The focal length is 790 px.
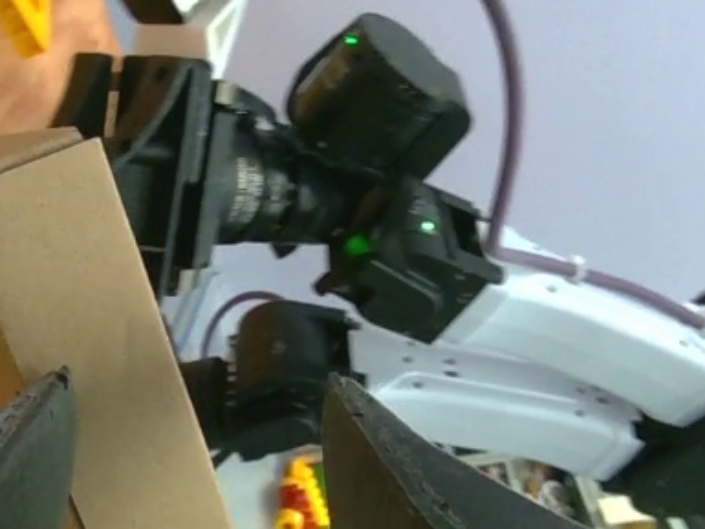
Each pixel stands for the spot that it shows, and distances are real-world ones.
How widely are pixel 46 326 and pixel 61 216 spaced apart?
0.080ft

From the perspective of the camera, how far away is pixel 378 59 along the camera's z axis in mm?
346

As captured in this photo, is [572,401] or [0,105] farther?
[572,401]

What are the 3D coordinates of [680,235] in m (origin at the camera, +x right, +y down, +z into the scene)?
(0.302, -0.026, 0.815)

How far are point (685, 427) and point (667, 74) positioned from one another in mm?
357

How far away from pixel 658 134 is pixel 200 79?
571mm

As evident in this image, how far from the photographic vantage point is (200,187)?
321 millimetres

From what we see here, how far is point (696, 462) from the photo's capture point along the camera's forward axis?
52.5 cm

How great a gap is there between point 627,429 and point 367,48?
31.1cm

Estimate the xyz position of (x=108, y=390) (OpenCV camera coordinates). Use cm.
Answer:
(-5.7, 2.9, 17.7)

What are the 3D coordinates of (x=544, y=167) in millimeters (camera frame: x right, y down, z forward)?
(172, -89, 783)

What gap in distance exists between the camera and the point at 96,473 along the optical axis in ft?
0.57

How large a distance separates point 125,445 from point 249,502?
1.929 feet

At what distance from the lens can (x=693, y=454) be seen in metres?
0.52

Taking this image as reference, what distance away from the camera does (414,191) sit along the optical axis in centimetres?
40.7

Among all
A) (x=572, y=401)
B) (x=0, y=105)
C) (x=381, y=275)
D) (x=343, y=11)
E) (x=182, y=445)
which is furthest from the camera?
(x=343, y=11)

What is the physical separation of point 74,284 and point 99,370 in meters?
0.02

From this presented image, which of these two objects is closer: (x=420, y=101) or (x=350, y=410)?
(x=350, y=410)

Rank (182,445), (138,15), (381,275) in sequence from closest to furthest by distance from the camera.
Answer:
(182,445) < (138,15) < (381,275)

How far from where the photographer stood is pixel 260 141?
0.36 m

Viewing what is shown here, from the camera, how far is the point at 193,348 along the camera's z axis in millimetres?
684

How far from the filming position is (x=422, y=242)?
1.343ft

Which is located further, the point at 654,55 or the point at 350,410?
the point at 654,55
